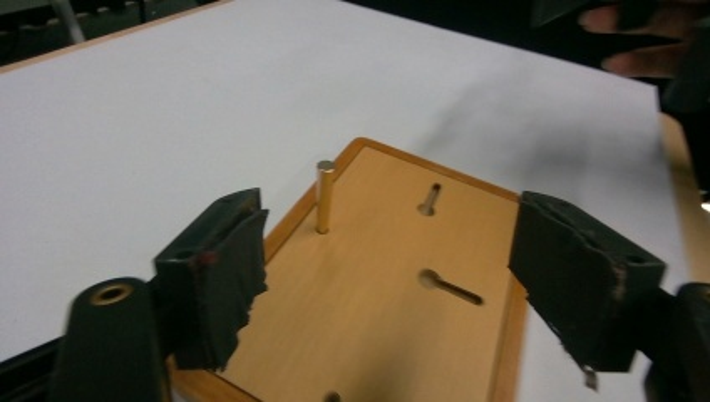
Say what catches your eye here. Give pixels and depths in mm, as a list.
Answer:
- brass peg [324, 196]: 164 mm

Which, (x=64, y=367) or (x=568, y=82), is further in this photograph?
(x=568, y=82)

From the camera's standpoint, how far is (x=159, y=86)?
11.87 inches

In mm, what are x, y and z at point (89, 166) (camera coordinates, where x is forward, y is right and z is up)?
(226, -167, 22)

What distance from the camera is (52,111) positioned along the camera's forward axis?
264mm

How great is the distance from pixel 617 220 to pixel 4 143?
404 mm

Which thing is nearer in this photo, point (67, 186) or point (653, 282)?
point (653, 282)

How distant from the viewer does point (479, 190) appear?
0.214 m

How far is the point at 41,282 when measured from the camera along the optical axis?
6.62 inches

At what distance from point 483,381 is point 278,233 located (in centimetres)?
10.8

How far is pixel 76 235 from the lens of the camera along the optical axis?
0.189 m

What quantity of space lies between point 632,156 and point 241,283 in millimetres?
337

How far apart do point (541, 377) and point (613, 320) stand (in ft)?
0.385

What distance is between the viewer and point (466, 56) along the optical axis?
41.3 centimetres

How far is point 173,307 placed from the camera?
69 millimetres

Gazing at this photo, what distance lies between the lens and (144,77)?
309mm

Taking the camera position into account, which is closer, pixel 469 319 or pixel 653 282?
pixel 653 282

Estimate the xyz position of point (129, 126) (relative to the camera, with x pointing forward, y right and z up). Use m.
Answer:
(0.260, -0.162, 0.054)
